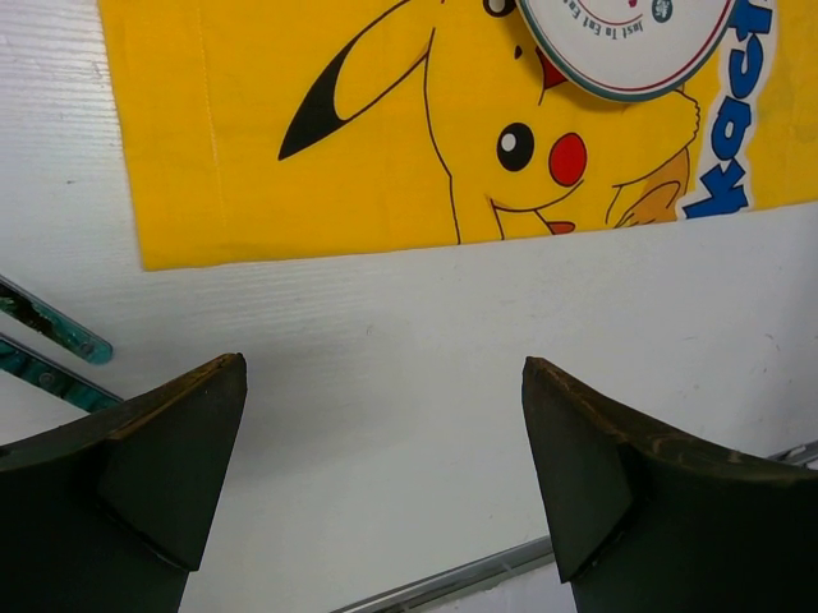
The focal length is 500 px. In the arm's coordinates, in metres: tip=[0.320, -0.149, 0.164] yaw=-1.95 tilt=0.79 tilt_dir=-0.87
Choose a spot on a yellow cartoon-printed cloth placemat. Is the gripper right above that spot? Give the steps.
Yellow cartoon-printed cloth placemat: pixel (311, 128)
Where the gripper would land: (276, 291)
Offset right in the image ≈ 0.021 m
Offset up in the image ≈ 0.088 m
Image right, in the arm's axes = (cos(yaw), sin(yaw)) = (cos(-1.95), sin(-1.95)) = (-0.370, -0.929)
Image up, in the arm's axes = (-sin(yaw), cos(yaw)) = (0.929, -0.370)
Move = offset right × image right + offset up × image up = 0.021 × (-0.370, -0.929) + 0.088 × (0.929, -0.370) = (0.074, -0.052) m
Target = tip + move = (0.320, -0.149) + (0.074, -0.052) = (0.394, -0.201) m
Distance to move = √(0.074² + (-0.052)²) = 0.090 m
Lined up (within 0.02 m)? 0.090 ≥ 0.02, so no
